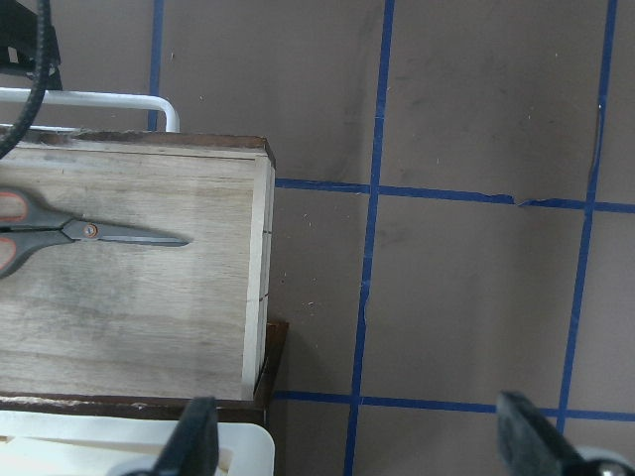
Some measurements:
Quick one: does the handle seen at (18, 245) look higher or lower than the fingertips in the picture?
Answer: Higher
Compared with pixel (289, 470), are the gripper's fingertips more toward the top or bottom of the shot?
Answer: Top
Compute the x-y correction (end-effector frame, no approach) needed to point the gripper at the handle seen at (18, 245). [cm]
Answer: Left: 22.2 cm and up: 3.7 cm
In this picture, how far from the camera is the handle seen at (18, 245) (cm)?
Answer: Approximately 31.9 cm
